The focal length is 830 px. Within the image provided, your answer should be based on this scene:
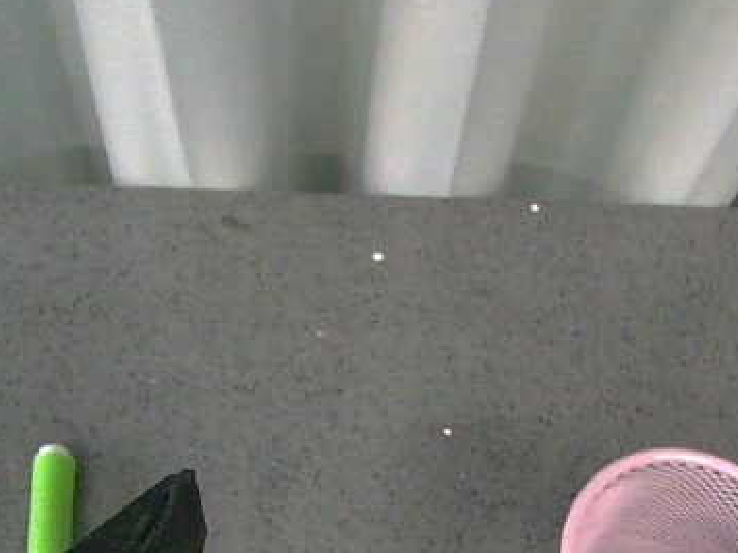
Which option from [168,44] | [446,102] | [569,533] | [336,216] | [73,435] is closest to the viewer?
[569,533]

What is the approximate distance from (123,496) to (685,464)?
0.753 ft

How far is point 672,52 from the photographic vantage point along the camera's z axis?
44.9cm

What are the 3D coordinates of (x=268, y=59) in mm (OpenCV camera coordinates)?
(-50, -111, 439)

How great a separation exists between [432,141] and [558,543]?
0.23m

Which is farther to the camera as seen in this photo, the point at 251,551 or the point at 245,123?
the point at 245,123

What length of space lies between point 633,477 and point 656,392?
0.510 feet

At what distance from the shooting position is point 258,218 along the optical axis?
475 mm

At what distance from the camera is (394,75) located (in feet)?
1.43

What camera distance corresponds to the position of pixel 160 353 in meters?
0.41

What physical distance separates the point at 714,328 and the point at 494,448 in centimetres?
15.6

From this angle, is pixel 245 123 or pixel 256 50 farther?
pixel 245 123

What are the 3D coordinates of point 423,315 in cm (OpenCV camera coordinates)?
(3.0, 2.1, 43.6)

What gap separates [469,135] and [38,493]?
28.2cm

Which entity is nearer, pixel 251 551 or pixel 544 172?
pixel 251 551

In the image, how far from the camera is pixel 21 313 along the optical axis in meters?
0.42

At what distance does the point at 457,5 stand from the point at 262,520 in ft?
0.82

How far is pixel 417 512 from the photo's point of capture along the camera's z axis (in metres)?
0.36

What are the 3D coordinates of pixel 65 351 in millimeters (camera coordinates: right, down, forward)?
(-142, 36, 404)

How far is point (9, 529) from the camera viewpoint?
1.121ft

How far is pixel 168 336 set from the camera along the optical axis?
1.360ft

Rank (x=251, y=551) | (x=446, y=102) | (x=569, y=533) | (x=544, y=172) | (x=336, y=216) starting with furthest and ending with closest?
(x=544, y=172) → (x=336, y=216) → (x=446, y=102) → (x=251, y=551) → (x=569, y=533)

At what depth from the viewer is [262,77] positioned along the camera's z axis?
1.457 ft
